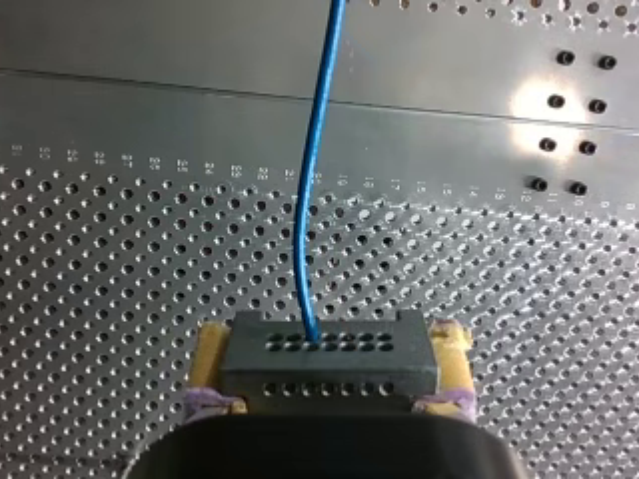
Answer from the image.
(1) How far away does pixel column 542, row 430 sit from the point where this was shot?
Solution: ~20.2 in
(2) need distance pixel column 542, row 430 to pixel column 328, row 104
Solution: ~13.0 in
(3) How far does the camera sit from pixel column 528, row 306?
Solution: ~19.0 in
(4) camera to pixel column 82, row 190 distance pls
Solution: ~17.8 in
(5) what is distance of pixel column 216, row 188 to the camera
Solution: ~17.8 in
(6) Depth reading at pixel column 494, row 258?
Solution: ~18.5 in
